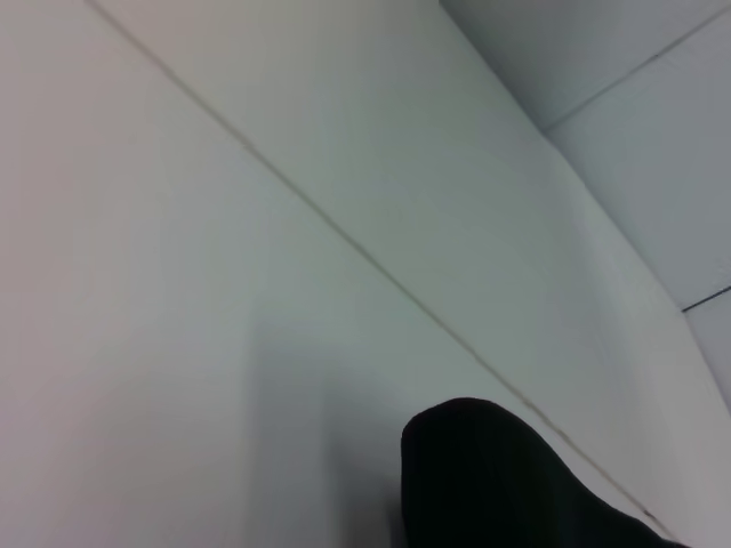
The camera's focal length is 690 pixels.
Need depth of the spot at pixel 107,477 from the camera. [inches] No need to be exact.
6in
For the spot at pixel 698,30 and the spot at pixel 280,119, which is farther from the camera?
the spot at pixel 698,30
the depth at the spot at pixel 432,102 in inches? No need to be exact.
21in
